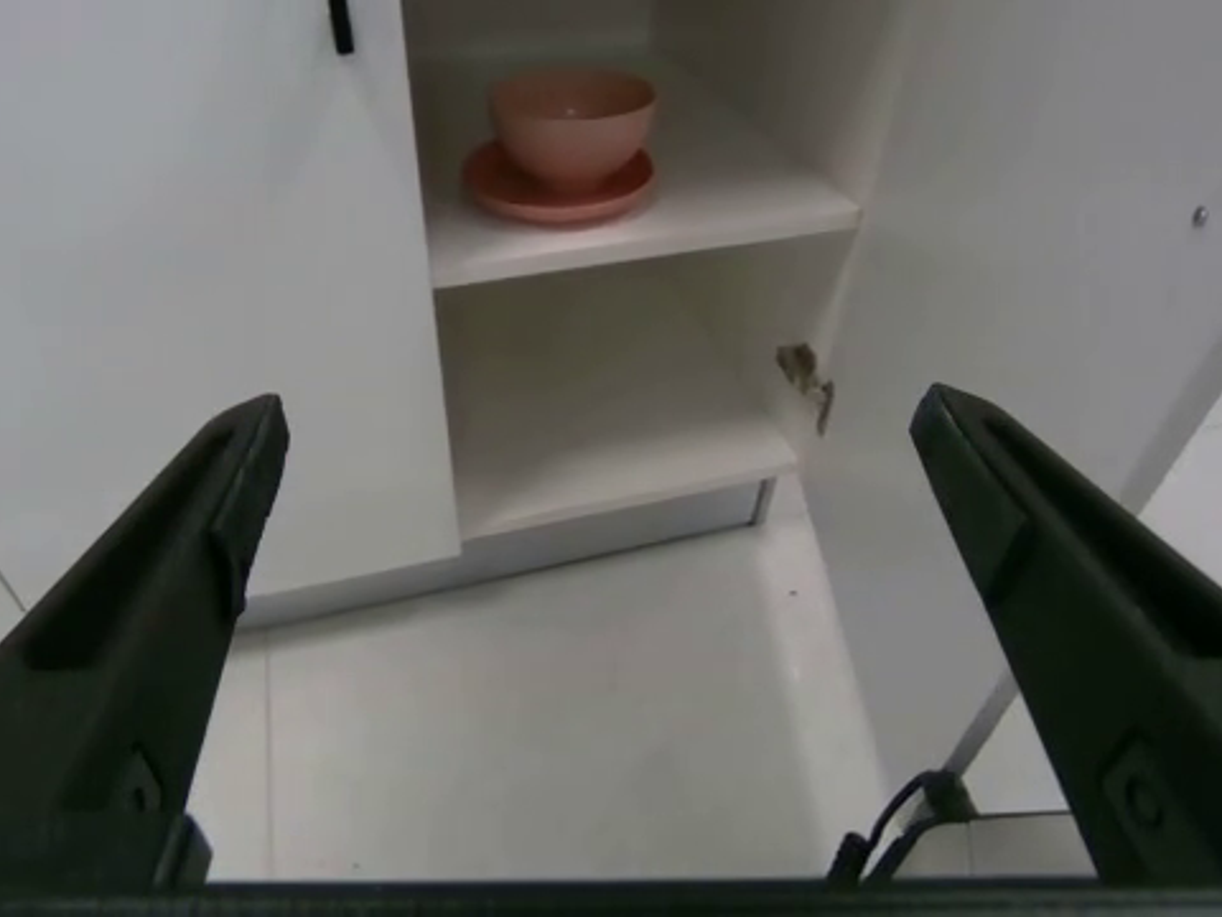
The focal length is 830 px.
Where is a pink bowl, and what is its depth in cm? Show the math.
Position in the image: (568, 136)
Endpoints: (497, 131), (647, 131)
Size in the image = 647 − 497 = 150 px
Physical size ≈ 12.3 cm
Distance = focal length × physical size / size in the image = 830 × 12.3 / 150 = 68.1 cm
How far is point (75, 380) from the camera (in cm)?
58.8
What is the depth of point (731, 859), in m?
0.700
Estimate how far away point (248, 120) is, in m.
0.508
